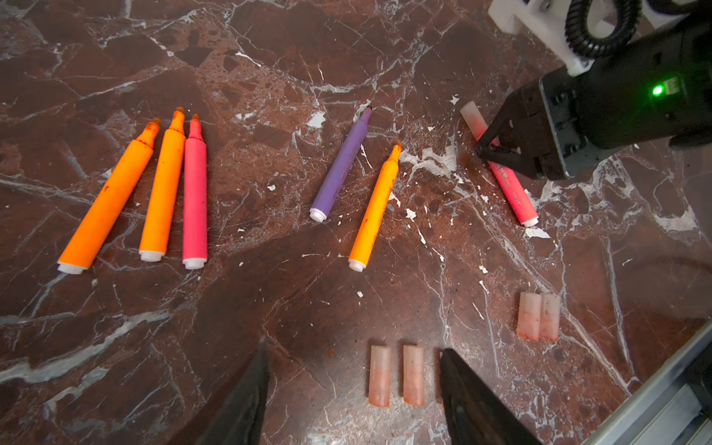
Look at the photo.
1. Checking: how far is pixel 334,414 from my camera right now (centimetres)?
18.1 centimetres
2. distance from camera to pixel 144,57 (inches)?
9.1 inches
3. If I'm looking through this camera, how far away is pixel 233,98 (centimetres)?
23.5 centimetres
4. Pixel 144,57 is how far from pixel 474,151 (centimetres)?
33.2 centimetres
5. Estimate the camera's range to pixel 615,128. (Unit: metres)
0.152 metres
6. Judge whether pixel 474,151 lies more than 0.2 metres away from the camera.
yes
